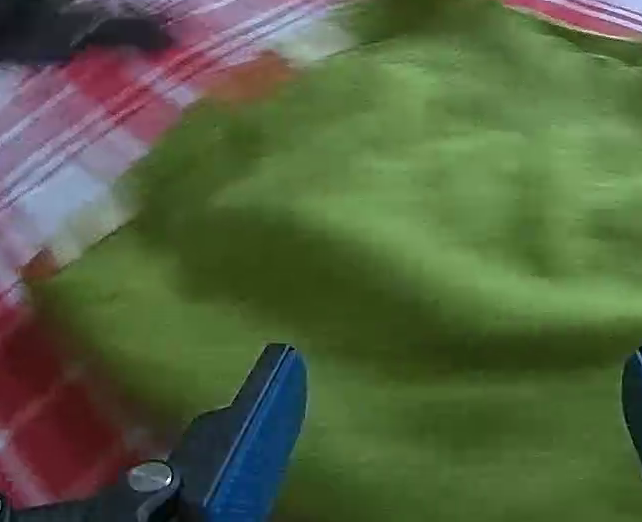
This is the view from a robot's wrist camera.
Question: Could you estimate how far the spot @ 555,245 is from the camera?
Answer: 20.2cm

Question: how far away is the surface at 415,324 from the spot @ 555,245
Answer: 6.0cm

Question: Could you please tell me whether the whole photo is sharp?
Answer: No, much of the photo is blurred, especially the fabrics.

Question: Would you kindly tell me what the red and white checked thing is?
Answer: It is a plaid cloth covering the surface.

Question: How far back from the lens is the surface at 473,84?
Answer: 27.5cm

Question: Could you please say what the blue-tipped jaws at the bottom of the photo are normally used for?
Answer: Gripping and picking up objects.

